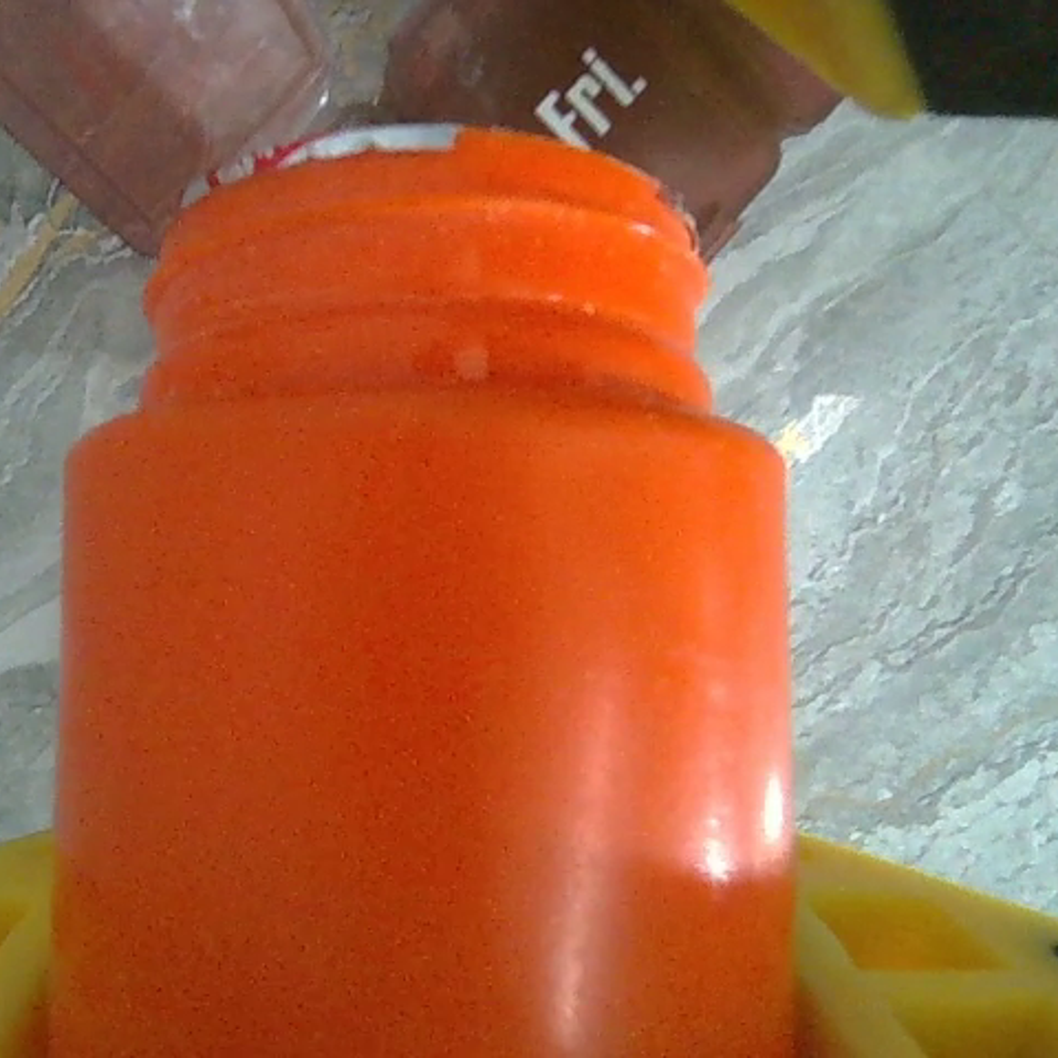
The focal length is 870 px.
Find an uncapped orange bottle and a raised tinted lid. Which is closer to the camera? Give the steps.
Uncapped orange bottle: pixel (417, 662), depth: about 5.1 cm
Raised tinted lid: pixel (109, 100), depth: about 7.2 cm
Compare the depths: 5.1 < 7.2
Closer to the camera: uncapped orange bottle
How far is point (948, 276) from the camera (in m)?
0.124
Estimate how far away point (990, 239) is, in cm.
12.4
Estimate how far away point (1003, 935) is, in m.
0.061
